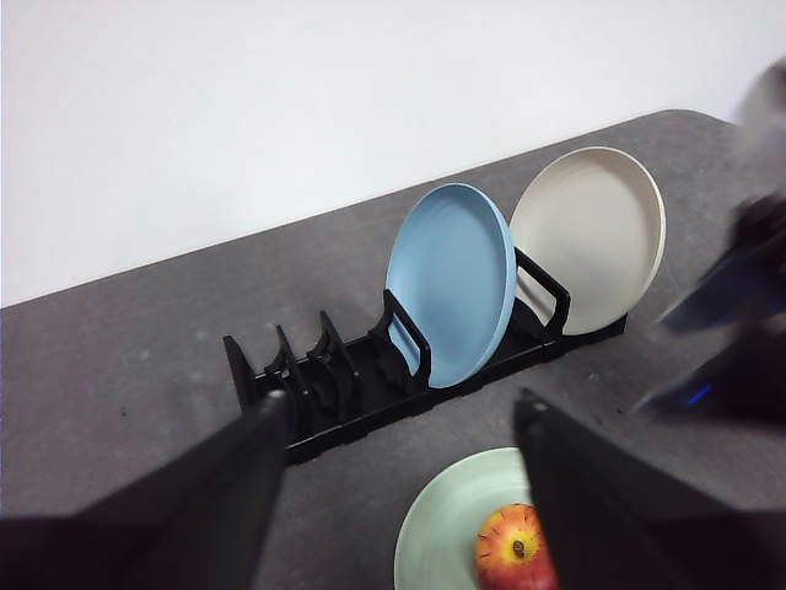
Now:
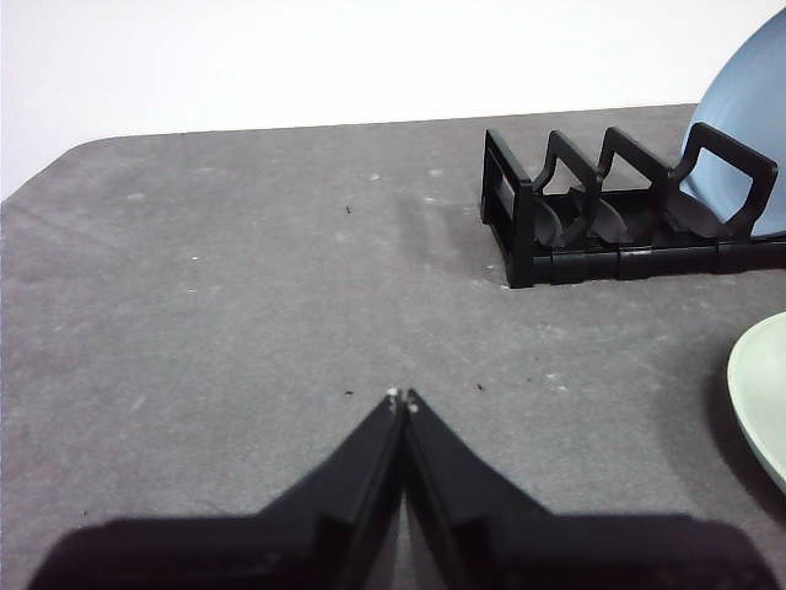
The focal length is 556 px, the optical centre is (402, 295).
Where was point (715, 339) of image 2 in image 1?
[406, 494]
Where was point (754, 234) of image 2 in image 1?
[431, 385]
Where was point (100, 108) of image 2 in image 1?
out of view
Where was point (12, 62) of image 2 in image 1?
out of view
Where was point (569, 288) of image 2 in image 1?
[310, 465]
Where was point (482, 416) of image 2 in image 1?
out of view
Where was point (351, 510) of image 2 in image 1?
on the gripper
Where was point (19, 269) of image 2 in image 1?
out of view
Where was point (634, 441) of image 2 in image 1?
out of view
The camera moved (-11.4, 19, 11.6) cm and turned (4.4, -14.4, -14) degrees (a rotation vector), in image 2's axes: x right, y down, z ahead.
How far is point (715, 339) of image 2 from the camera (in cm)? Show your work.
Same point in image 1: (406, 494)
Lens distortion: small
Without the rotation = (406, 494) rotated by (-4.4, 14.4, 14) degrees = (493, 561)
Disparity in x = 493 - 715 = -222 px
Pixels from centre = 493 - 402 = 91 px
Depth = (focal length · move right - pixels from centre · move ahead) / disparity = (556 · (-11.4) - 91 · 11.6) / (-222) = (-6338.4 - 1055.6) / (-222) = -7394 / (-222) = 33.3 cm
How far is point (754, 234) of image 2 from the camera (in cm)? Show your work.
Same point in image 1: (431, 385)
Lens distortion: small
Without the rotation = (431, 385) rotated by (-4.4, 14.4, 14) degrees = (546, 456)
Disparity in y = 456 - 234 = 222 px
Pixels from centre = 456 - 295 = 161 px
Depth = (focal length · move down - pixels from centre · move ahead) / disparity = (556 · 19 - 161 · 11.6) / 222 = (10564 - 1867.6) / 222 = 8696.4 / 222 = 39.2 cm
